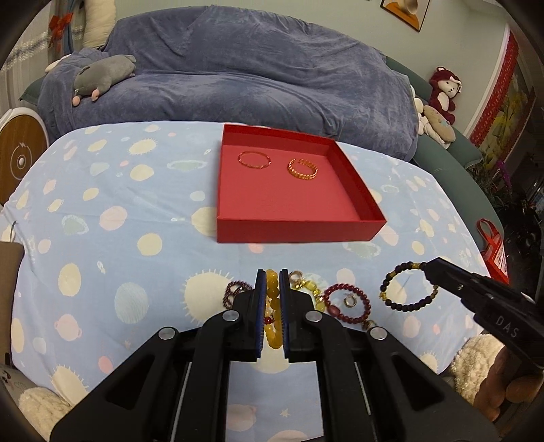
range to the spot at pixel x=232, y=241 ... 25.7 cm
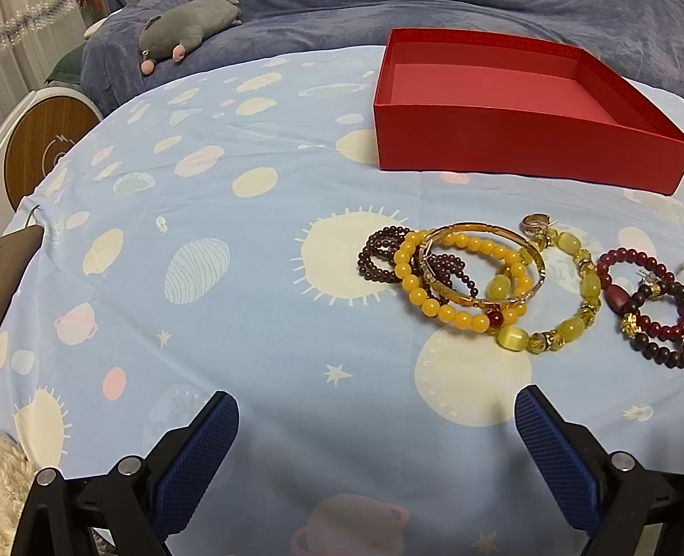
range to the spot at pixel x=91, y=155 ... 38.0 cm
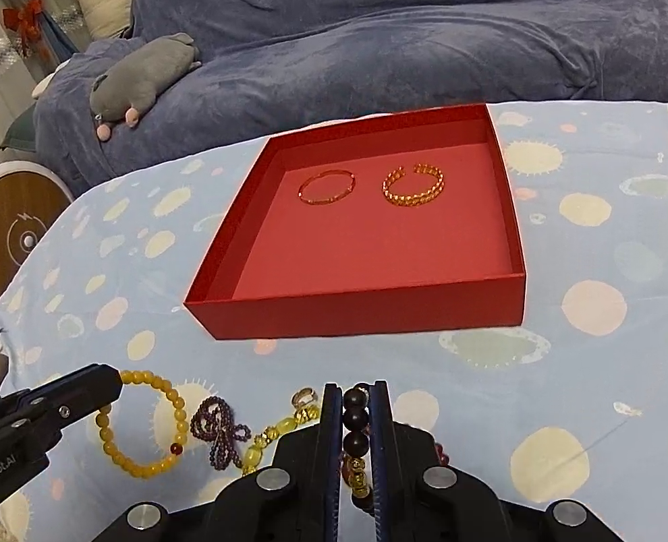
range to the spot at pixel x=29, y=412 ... 12.4 cm
